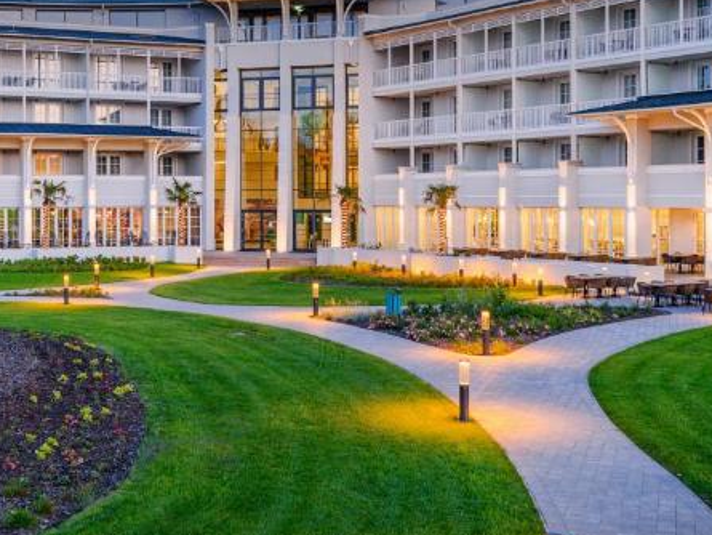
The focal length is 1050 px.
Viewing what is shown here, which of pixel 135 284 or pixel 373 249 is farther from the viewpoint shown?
pixel 373 249

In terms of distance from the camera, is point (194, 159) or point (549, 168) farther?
point (194, 159)

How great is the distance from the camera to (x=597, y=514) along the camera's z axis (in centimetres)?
1215

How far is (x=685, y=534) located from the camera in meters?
11.6

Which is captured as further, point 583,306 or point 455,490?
point 583,306

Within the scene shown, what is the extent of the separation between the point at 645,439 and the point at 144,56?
2011 inches

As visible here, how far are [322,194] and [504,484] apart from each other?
4898 centimetres

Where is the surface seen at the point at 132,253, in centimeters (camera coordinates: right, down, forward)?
(-1108, -64, 5113)

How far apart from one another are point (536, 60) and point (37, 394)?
133 ft

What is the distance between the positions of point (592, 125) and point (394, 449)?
3715 cm

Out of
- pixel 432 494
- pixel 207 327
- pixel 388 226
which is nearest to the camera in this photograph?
pixel 432 494

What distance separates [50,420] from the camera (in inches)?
593

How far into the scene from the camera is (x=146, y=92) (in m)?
61.0

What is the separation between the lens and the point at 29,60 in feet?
192

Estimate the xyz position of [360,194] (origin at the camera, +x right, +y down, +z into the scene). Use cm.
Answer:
(19, -416, 6020)

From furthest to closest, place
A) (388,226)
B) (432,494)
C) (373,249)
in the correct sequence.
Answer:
1. (388,226)
2. (373,249)
3. (432,494)

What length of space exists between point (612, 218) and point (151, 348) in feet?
96.5

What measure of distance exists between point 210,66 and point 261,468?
167ft

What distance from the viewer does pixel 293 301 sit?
112 feet

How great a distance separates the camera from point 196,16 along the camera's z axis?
65.2 metres

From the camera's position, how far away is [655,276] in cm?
3856

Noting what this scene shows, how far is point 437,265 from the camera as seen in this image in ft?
145

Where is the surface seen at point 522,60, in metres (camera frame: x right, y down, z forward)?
(8.07, -10.27, 53.10)
